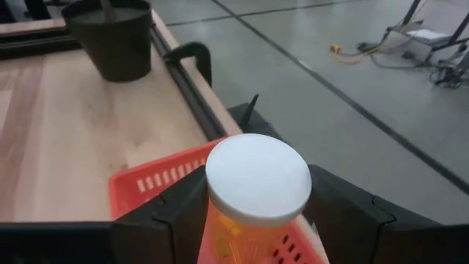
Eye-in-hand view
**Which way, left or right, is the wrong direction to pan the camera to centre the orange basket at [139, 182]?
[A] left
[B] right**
[B] right

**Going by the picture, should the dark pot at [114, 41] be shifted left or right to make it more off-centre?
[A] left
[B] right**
[A] left

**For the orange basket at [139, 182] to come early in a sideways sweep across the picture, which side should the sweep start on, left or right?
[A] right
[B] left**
[B] left

